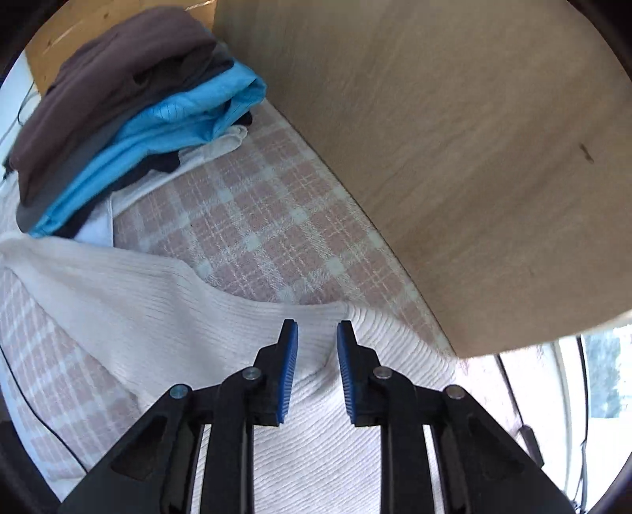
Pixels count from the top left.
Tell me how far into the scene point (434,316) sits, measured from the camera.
About 17.0 cm
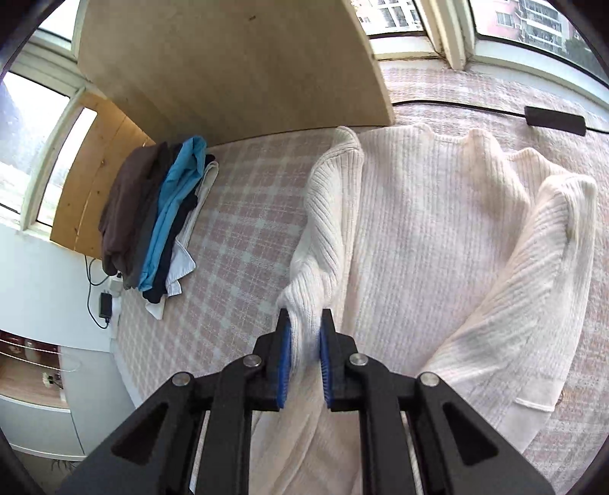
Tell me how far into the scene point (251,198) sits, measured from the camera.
About 29.9 cm
